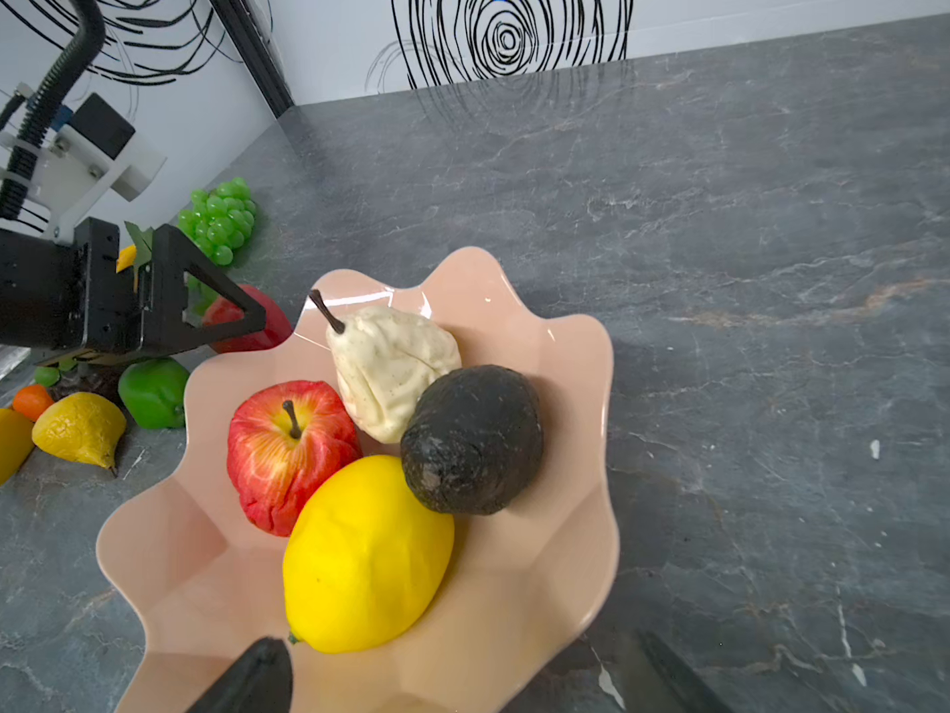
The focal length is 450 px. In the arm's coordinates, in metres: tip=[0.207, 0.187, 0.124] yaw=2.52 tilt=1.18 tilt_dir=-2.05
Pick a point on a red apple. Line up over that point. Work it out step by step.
Red apple: at (291, 437)
Where the gripper would land: (515, 701)
Offset right in the picture ≈ -0.095 m
Offset up in the picture ≈ 0.104 m
Picture right, in the arm's axes = (cos(yaw), sin(yaw)) = (cos(2.52), sin(2.52)) = (-0.813, 0.582)
Picture up, in the arm's axes = (-sin(yaw), cos(yaw)) = (-0.582, -0.813)
Move = offset right × picture right + offset up × picture up = -0.095 × (-0.813, 0.582) + 0.104 × (-0.582, -0.813) = (0.017, -0.140) m
New position = tip + move = (0.207, 0.187) + (0.017, -0.140) = (0.224, 0.047) m
Distance to move = √(0.017² + (-0.140)²) = 0.141 m
Lined up to begin with (within 0.02 m)? 0.141 ≥ 0.02, so no
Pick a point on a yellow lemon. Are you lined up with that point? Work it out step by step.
Yellow lemon: at (367, 554)
Where the gripper would land: (515, 701)
Offset right in the picture ≈ -0.053 m
Offset up in the picture ≈ 0.048 m
Picture right, in the arm's axes = (cos(yaw), sin(yaw)) = (cos(2.52), sin(2.52)) = (-0.813, 0.582)
Picture up, in the arm's axes = (-sin(yaw), cos(yaw)) = (-0.582, -0.813)
Move = offset right × picture right + offset up × picture up = -0.053 × (-0.813, 0.582) + 0.048 × (-0.582, -0.813) = (0.015, -0.070) m
New position = tip + move = (0.207, 0.187) + (0.015, -0.070) = (0.222, 0.117) m
Distance to move = √(0.015² + (-0.070)²) = 0.072 m
Lined up (within 0.02 m)? 0.072 ≥ 0.02, so no
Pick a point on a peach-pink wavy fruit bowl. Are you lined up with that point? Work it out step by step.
Peach-pink wavy fruit bowl: at (389, 707)
Where the gripper would land: (515, 701)
Offset right in the picture ≈ -0.053 m
Offset up in the picture ≈ 0.003 m
Picture right, in the arm's axes = (cos(yaw), sin(yaw)) = (cos(2.52), sin(2.52)) = (-0.813, 0.582)
Picture up, in the arm's axes = (-sin(yaw), cos(yaw)) = (-0.582, -0.813)
Move = offset right × picture right + offset up × picture up = -0.053 × (-0.813, 0.582) + 0.003 × (-0.582, -0.813) = (0.041, -0.033) m
New position = tip + move = (0.207, 0.187) + (0.041, -0.033) = (0.248, 0.154) m
Distance to move = √(0.041² + (-0.033)²) = 0.053 m
Lined up (within 0.02 m)? 0.053 ≥ 0.02, so no
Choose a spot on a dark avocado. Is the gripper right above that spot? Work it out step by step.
Dark avocado: at (475, 433)
Where the gripper would land: (515, 701)
Offset right in the picture ≈ 0.000 m
Offset up in the picture ≈ 0.072 m
Picture right, in the arm's axes = (cos(yaw), sin(yaw)) = (cos(2.52), sin(2.52)) = (-0.813, 0.582)
Picture up, in the arm's axes = (-sin(yaw), cos(yaw)) = (-0.582, -0.813)
Move = offset right × picture right + offset up × picture up = 0.000 × (-0.813, 0.582) + 0.072 × (-0.582, -0.813) = (-0.042, -0.059) m
New position = tip + move = (0.207, 0.187) + (-0.042, -0.059) = (0.165, 0.128) m
Distance to move = √((-0.042)² + (-0.059)²) = 0.072 m
Lined up (within 0.02 m)? 0.072 ≥ 0.02, so no
